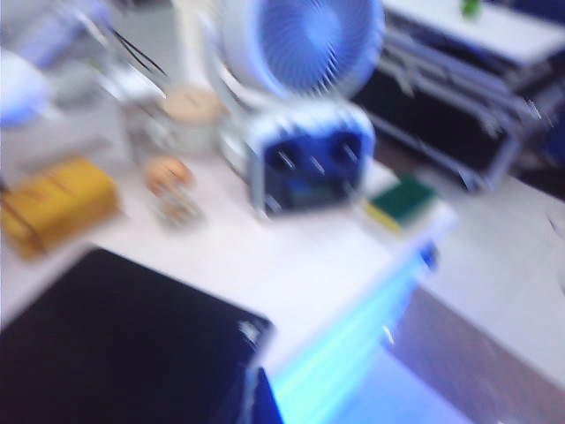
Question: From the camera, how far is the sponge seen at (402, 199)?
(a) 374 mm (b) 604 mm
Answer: b

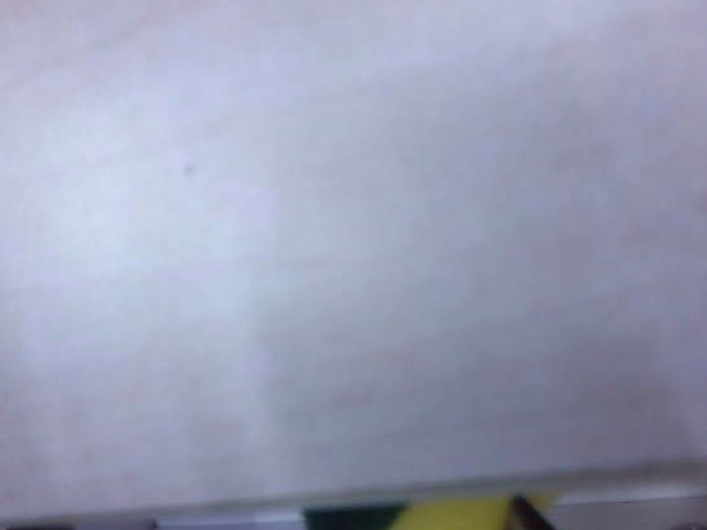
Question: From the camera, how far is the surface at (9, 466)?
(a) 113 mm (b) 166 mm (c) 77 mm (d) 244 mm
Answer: c

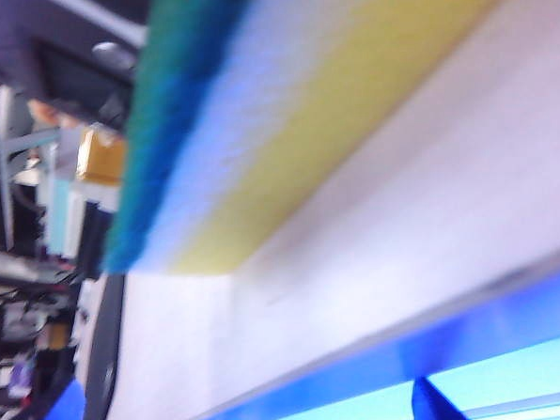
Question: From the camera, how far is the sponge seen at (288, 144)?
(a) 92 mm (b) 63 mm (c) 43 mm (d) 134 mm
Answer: b

